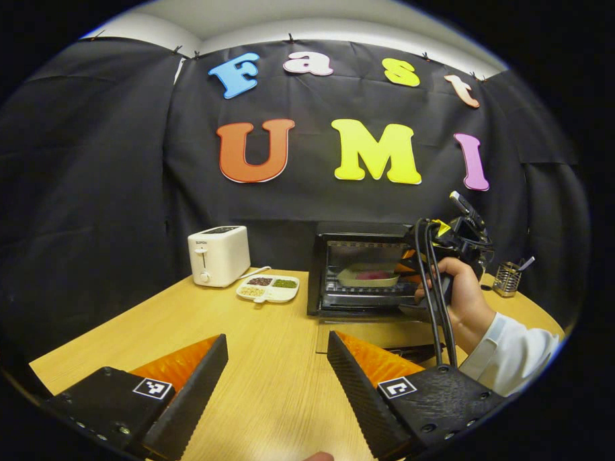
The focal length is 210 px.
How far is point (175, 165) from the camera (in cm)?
75.8
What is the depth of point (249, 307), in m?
0.472
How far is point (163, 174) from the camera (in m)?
0.774
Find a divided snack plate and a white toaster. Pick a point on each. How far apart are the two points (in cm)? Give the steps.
Divided snack plate: at (263, 287), depth ≈ 54.5 cm
White toaster: at (218, 246), depth ≈ 53.5 cm
Gap across the image ≈ 16.8 cm
Depth gap = 54.5 - 53.5 = 1.0 cm
Distance = √(gap across the image² + depth gap²) = √(16.8² + 1.0²) = 16.8 cm
